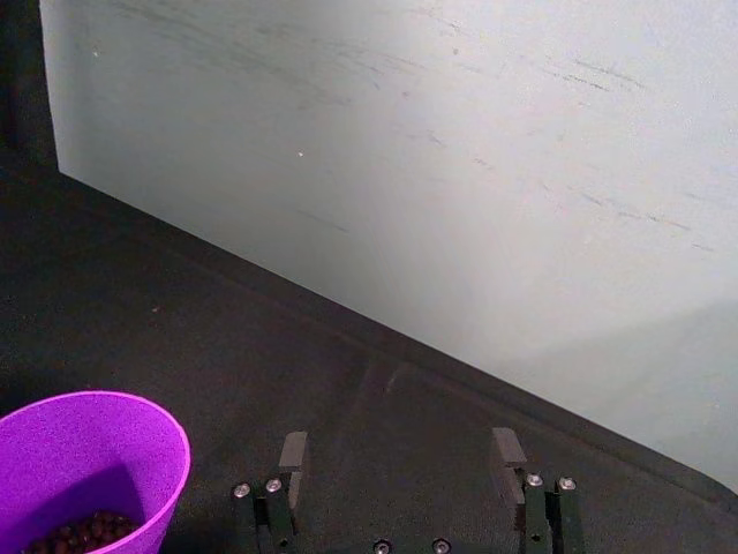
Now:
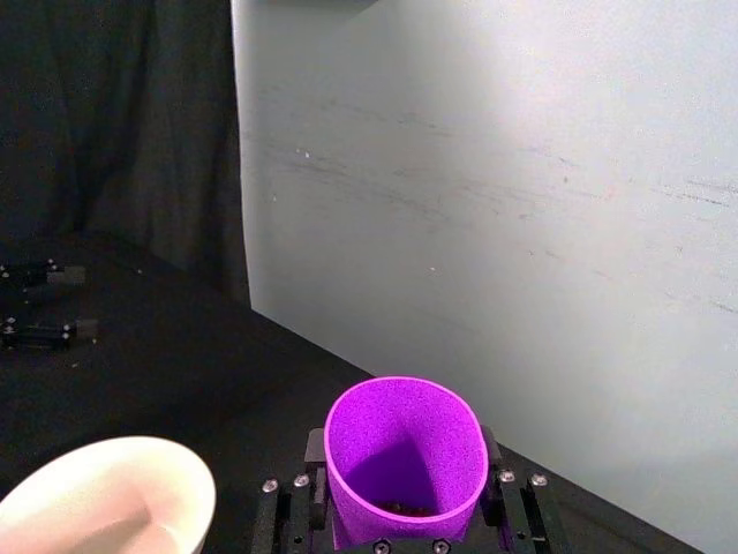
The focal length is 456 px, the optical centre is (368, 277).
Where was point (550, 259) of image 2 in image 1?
[431, 144]
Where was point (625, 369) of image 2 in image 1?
[495, 267]
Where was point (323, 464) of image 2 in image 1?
on the gripper
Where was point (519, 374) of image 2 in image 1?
[389, 276]
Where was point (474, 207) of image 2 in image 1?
[352, 79]
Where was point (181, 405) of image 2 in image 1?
out of view
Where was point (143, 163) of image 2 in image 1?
out of view
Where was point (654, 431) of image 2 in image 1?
[515, 328]
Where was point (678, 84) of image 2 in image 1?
out of view
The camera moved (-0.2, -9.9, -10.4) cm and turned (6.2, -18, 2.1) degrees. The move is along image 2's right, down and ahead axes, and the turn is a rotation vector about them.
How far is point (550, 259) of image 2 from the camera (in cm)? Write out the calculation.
Match in image 1: (431, 144)
Lens distortion: small
Corrected for the turn = (431, 144) rotated by (-6.2, 18, -2.1) degrees = (581, 181)
Disparity in y = 181 - 259 = -78 px
Pixels from centre = 181 - 277 = -96 px
Depth = (focal length * move down - pixels from centre * move ahead) / disparity = (456 * (-9.9) - (-96) * (-10.4)) / (-78) = (-4514.4 - 998.4) / (-78) = -5512.8 / (-78) = 70.7 cm
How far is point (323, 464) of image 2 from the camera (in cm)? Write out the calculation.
Match in image 1: it moves with the camera, so can't triangulate
Estimated depth: about 13.9 cm
